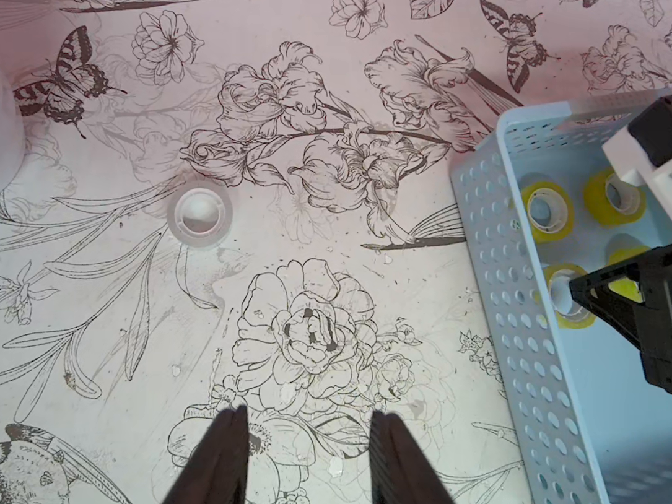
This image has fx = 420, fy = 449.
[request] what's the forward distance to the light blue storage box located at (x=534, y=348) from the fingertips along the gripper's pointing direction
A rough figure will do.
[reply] 14 centimeters
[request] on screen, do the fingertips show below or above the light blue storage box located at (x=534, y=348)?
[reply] below
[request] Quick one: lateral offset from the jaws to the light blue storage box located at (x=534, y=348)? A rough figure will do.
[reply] right by 15 centimeters
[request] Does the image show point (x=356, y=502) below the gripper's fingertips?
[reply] yes
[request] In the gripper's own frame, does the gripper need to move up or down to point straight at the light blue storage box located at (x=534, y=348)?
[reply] down
